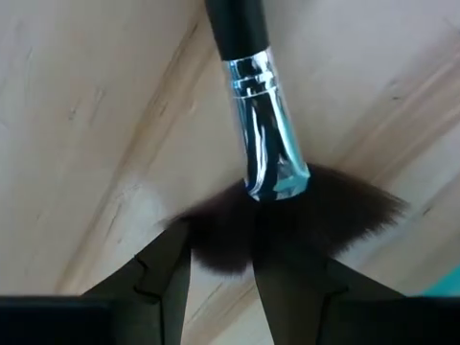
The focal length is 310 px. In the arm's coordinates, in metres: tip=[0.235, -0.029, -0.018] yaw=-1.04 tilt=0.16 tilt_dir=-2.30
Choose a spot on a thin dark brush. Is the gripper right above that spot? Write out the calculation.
Thin dark brush: at (344, 210)
Spot straight below the gripper: (224, 229)
Gap right in the picture: about 0.041 m
Gap up in the picture: about 0.007 m
Picture right, in the arm's axes = (cos(yaw), sin(yaw)) = (cos(-1.04), sin(-1.04)) = (0.506, -0.862)
Picture up, in the arm's axes = (-sin(yaw), cos(yaw)) = (0.862, 0.506)
Move = gap right * picture right + gap up * picture up = 0.041 * (0.506, -0.862) + 0.007 * (0.862, 0.506) = (0.027, -0.032) m
Target = tip + move = (0.235, -0.029) + (0.027, -0.032) = (0.262, -0.061) m
Length of the move = sqrt(0.027^2 + (-0.032)^2) = 0.042 m
Lined up (within 0.02 m)? 0.042 >= 0.02, so no
